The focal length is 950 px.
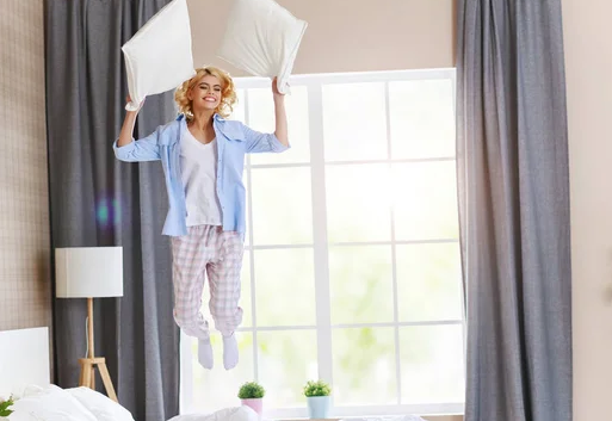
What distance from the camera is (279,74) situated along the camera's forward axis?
13.5ft

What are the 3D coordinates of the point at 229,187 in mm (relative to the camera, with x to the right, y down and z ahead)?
(-353, -105, 4376)

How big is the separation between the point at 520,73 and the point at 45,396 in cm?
315

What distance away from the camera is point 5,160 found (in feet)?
17.1

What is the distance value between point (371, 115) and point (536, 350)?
1792mm

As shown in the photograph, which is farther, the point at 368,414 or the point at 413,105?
the point at 413,105

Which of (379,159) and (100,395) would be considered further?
(379,159)

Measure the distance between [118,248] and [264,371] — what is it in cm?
317

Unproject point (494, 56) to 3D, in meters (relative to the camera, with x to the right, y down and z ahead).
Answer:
(1.10, -0.90, 5.54)

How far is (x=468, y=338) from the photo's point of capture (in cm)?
543

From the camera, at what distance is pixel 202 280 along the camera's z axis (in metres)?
4.48

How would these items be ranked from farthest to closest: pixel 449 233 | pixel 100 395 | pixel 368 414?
pixel 449 233 → pixel 368 414 → pixel 100 395

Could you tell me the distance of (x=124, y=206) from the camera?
18.4 ft

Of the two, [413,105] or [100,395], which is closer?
[100,395]

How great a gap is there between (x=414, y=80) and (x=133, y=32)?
68.4 inches

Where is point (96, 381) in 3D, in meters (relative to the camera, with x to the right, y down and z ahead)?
(-1.25, 1.01, 5.61)

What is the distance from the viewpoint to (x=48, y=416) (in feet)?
14.0

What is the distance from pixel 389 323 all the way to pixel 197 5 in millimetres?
2257

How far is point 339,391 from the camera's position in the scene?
757 cm

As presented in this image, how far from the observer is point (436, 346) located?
6.03 meters

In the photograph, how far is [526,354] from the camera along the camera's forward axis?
212 inches

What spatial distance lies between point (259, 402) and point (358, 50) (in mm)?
2154

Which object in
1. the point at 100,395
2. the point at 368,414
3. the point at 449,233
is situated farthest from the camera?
the point at 449,233
